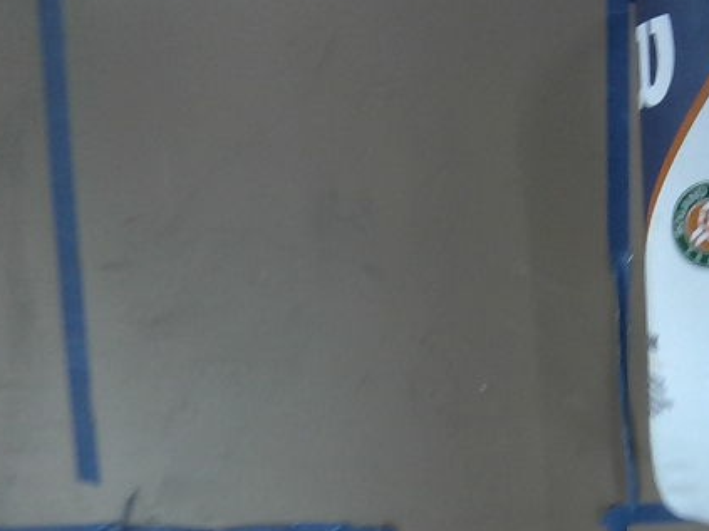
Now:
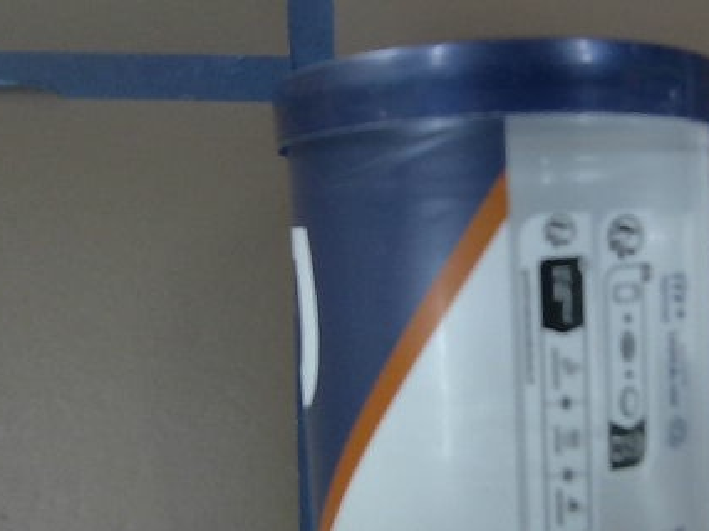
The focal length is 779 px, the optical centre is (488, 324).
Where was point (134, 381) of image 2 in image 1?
[524, 130]
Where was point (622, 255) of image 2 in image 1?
out of view
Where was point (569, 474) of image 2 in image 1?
out of view
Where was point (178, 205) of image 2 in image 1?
[548, 34]
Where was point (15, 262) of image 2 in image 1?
[464, 67]
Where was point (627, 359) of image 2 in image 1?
out of view
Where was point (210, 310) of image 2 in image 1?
[563, 91]
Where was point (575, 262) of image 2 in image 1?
out of view
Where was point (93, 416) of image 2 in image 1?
[502, 150]
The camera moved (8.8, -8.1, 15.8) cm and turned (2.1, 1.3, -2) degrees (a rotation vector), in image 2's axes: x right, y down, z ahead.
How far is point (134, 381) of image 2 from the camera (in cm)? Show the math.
Same point in image 1: (524, 130)
Lens distortion: small
Corrected for the turn = (524, 130) rotated by (-2.1, -1.3, 2) degrees = (512, 161)
Parallax in x = 512 - 134 = 378 px
Pixels from centre = 512 - 488 = 24 px
Depth = (focal length * move right - pixels from centre * move ahead) / parallax = (779 * 8.8 - 24 * 15.8) / 378 = (6855.2 - 379.2) / 378 = 6476 / 378 = 17.1 cm
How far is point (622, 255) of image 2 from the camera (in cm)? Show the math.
Same point in image 1: out of view, so can't triangulate
Depth by eye ≈ 10.5 cm
